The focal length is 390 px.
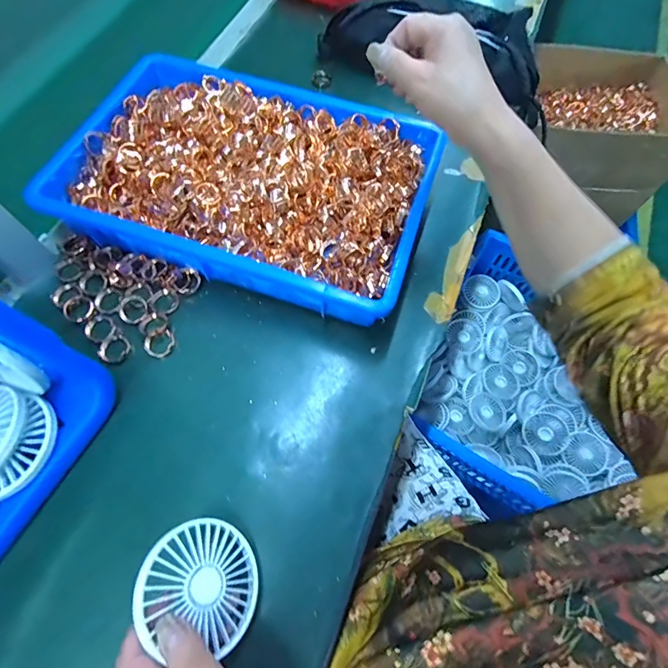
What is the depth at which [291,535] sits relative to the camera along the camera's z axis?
32.4 centimetres

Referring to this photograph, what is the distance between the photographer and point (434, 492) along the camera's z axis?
0.523 meters

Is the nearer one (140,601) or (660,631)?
(660,631)

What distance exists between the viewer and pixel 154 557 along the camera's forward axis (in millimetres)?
266

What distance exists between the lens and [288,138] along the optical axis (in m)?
0.431

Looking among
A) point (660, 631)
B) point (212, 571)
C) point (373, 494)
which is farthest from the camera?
point (373, 494)

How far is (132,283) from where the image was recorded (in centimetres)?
40.3

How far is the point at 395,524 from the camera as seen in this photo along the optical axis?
20.49 inches

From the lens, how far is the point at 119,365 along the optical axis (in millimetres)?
375

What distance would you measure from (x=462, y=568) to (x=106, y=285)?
0.406 meters

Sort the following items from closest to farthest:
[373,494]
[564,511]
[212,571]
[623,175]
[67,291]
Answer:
[564,511] < [212,571] < [373,494] < [67,291] < [623,175]

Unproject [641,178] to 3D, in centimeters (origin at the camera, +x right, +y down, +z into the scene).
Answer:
(63.1, -31.8, 80.3)

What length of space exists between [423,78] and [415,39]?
0.141ft

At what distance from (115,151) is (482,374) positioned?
82.4cm

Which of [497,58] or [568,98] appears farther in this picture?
[568,98]

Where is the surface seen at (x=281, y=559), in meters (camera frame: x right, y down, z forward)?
(-0.042, 0.181, 0.315)

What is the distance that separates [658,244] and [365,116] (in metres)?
1.456

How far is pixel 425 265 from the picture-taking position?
0.481m

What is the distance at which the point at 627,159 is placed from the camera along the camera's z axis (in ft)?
2.583

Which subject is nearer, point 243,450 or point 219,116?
point 243,450

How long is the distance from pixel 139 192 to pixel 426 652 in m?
0.462

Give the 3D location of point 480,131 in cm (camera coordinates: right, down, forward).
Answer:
(11.4, -15.7, 30.3)

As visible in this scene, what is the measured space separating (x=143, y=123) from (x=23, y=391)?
303 mm
